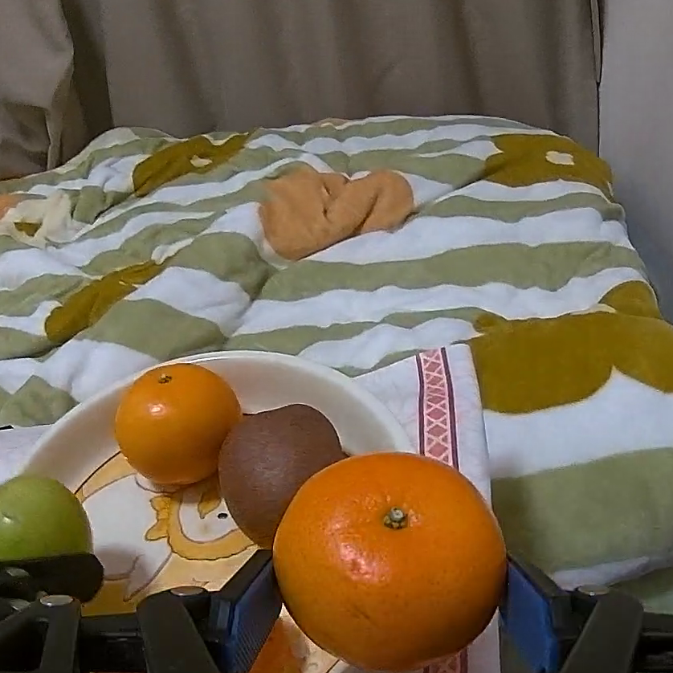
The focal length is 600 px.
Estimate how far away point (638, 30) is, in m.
0.782
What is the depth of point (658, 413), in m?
0.390
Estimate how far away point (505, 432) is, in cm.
41.3
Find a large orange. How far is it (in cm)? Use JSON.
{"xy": [388, 548], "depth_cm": 11.7}
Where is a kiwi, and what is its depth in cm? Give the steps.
Pixel: (272, 450)
Endpoints: (230, 512), (315, 409)
Size in the image = √((315 − 230)² + (512 − 409)²) = 134 px
Real size ≈ 5.4 cm
Depth = focal length × real size / size in the image = 600 × 5.4 / 134 = 24.2 cm
